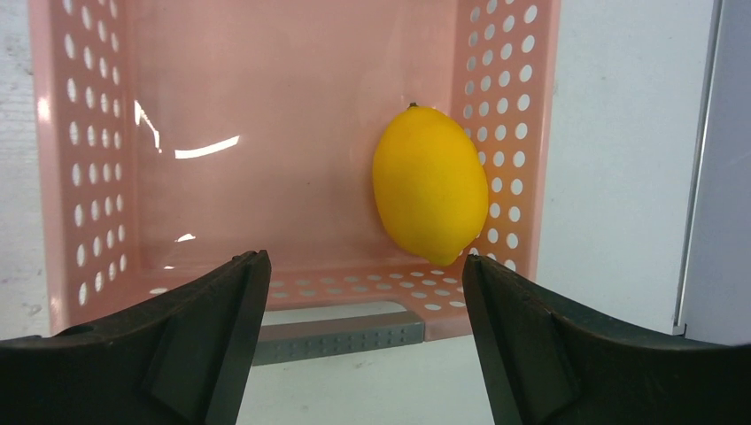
| the basket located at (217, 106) lateral position vs fingertips | left 8.3 cm |
| L/R offset from the gripper to the lemon | right 3.2 cm |
| TCP advance needed to reach the basket | 9.9 cm |
| remaining stroke from fingertips to the lemon | 5.8 cm |
